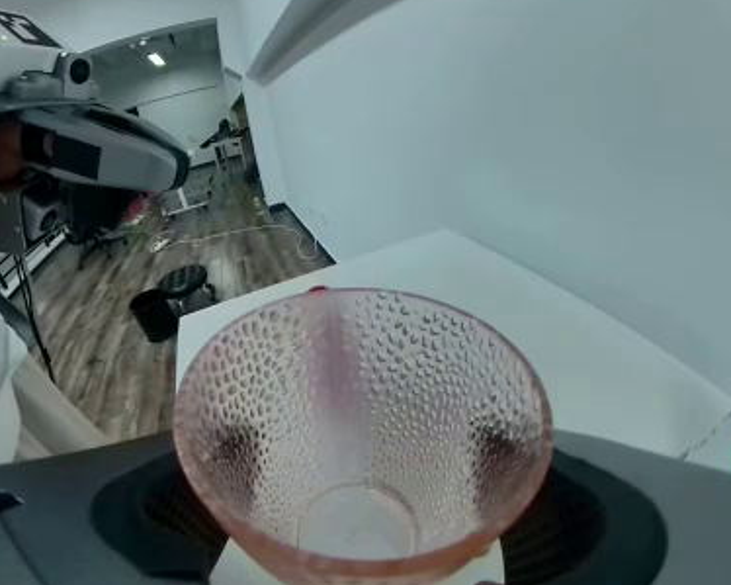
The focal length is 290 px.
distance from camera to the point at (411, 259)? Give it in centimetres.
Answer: roughly 59.1 cm
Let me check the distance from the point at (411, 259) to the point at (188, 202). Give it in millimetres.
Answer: roughly 4496 mm
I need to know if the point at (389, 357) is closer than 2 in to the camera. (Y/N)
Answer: N
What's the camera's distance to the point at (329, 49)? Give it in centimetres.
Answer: roughly 105.6 cm
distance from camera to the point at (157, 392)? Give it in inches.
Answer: roughly 52.6 in
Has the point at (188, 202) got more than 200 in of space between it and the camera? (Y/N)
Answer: N
